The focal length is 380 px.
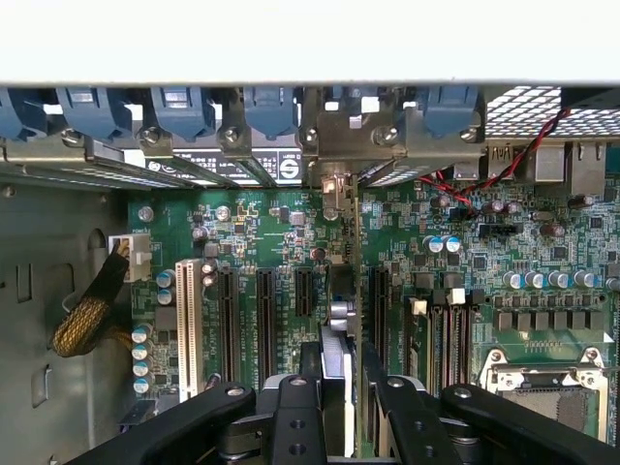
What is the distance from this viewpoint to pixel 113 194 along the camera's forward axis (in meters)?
0.201

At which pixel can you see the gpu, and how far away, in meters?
[339, 321], 0.142 meters

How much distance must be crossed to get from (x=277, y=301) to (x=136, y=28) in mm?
170

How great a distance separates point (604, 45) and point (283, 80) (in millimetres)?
49

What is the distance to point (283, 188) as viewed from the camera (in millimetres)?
207

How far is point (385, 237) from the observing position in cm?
21.0

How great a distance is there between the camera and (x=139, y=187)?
186 millimetres

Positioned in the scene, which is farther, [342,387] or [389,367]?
[389,367]

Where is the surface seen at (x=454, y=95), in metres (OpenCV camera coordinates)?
(0.032, -0.031, 0.083)

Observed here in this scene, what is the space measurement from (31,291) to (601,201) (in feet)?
0.922

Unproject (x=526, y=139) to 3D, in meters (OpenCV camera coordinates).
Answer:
(0.099, -0.045, 0.173)

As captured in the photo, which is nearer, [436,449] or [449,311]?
[436,449]

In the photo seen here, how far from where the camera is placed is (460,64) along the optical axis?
56 mm

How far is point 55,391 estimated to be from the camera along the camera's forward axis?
0.157 metres

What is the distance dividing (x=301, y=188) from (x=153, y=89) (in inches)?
5.10

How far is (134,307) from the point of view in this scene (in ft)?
0.683

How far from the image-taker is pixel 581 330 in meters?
0.215

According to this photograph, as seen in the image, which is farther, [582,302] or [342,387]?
[582,302]
